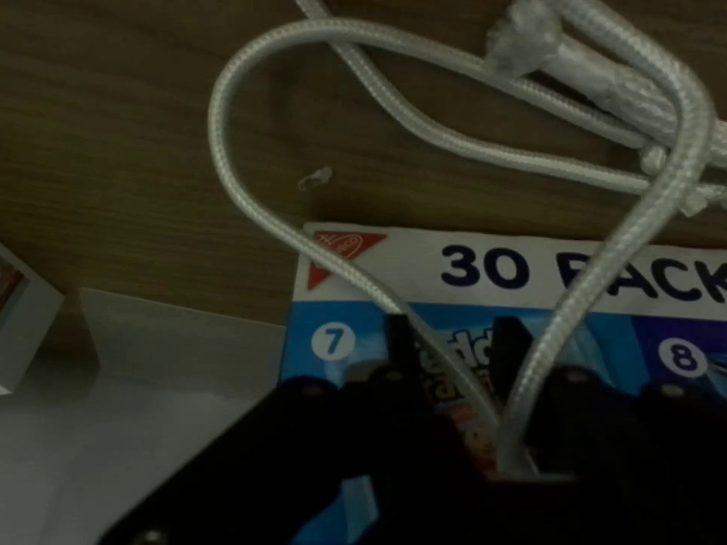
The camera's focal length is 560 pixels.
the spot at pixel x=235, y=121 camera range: 21 centimetres.
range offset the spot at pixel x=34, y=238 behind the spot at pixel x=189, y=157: 5 centimetres.
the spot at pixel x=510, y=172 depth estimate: 21 centimetres.
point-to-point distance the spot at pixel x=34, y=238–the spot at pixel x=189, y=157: 11 centimetres.
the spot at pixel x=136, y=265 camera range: 28 centimetres.
